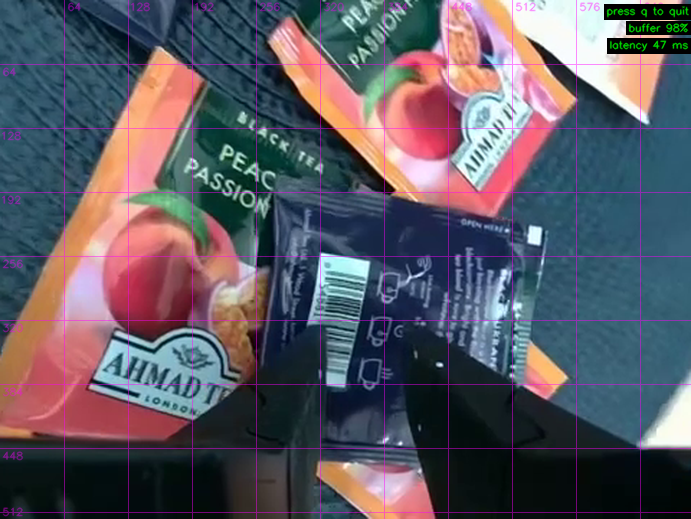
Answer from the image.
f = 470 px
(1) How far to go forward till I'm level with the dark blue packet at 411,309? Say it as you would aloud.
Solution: one centimetre
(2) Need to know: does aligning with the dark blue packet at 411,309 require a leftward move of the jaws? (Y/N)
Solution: N
